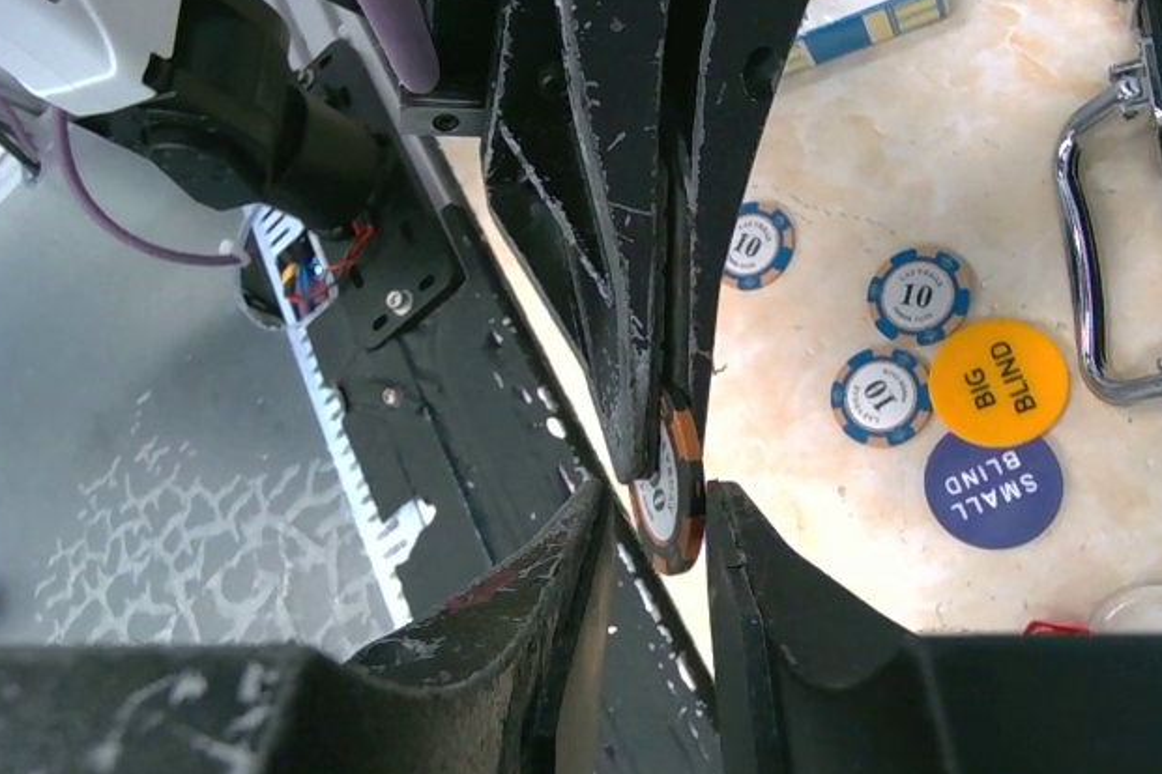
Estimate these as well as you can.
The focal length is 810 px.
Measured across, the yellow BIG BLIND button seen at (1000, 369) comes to 49 mm.
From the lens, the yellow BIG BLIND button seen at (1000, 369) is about 298 mm away.
